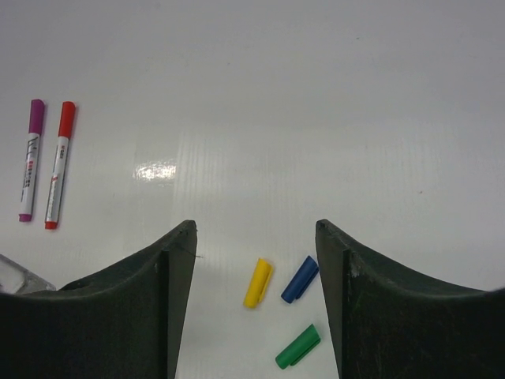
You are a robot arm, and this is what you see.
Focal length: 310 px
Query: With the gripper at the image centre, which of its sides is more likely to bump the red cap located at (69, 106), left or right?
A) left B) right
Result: A)
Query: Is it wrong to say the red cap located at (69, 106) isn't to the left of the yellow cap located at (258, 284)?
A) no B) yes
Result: B)
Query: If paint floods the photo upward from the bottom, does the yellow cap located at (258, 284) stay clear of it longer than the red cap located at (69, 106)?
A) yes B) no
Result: B)
